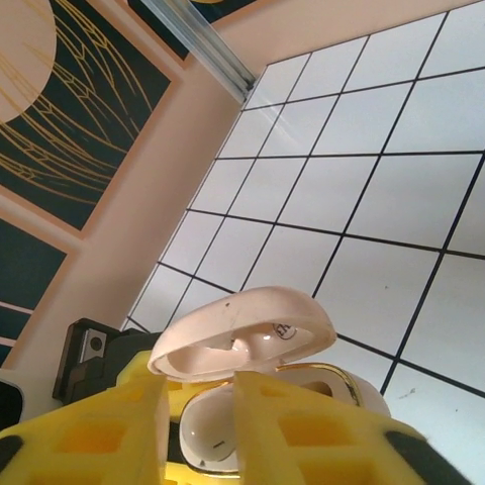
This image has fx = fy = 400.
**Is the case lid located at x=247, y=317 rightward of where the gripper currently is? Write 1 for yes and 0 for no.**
1

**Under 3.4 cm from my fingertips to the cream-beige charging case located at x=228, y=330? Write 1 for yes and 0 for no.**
1

